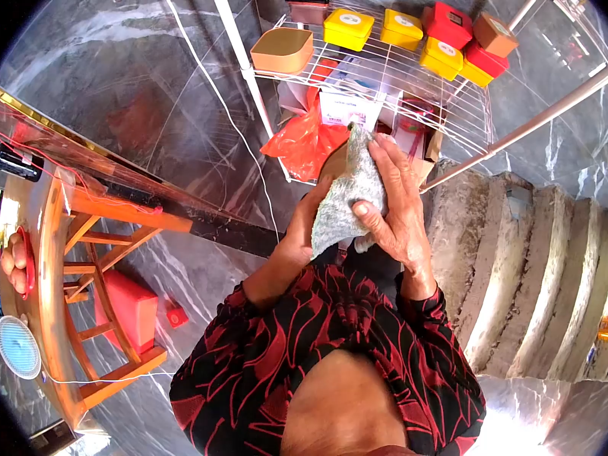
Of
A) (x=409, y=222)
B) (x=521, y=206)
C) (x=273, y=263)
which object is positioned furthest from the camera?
(x=521, y=206)

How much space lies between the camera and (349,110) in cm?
48.0

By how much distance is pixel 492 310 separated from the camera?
841mm

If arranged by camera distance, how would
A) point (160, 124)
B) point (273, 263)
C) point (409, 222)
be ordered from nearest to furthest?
point (409, 222)
point (273, 263)
point (160, 124)

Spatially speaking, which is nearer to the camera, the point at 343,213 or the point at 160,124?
the point at 343,213

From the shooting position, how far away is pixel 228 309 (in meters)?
0.352

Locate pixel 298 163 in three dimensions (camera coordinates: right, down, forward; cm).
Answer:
(-1.4, -14.6, 51.8)

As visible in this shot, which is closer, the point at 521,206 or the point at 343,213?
the point at 343,213

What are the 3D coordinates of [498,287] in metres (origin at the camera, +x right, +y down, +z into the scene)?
(0.972, 0.301, 0.847)

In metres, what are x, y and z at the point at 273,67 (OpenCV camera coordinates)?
(-0.066, -0.324, 0.391)

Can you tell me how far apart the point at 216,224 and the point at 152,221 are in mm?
412

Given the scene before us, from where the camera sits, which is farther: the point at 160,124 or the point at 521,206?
the point at 521,206

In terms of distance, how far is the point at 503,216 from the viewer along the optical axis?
0.894 m

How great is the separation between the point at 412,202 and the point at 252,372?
249mm

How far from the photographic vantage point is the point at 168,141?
43.8cm

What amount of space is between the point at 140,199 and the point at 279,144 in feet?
4.107

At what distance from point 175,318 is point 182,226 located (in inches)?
20.64

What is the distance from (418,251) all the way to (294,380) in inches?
7.91

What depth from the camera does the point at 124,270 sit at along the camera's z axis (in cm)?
118.2

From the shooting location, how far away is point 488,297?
854mm

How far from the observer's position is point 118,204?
60.7cm

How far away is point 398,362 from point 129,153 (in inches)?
21.63

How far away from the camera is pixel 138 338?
1.007m
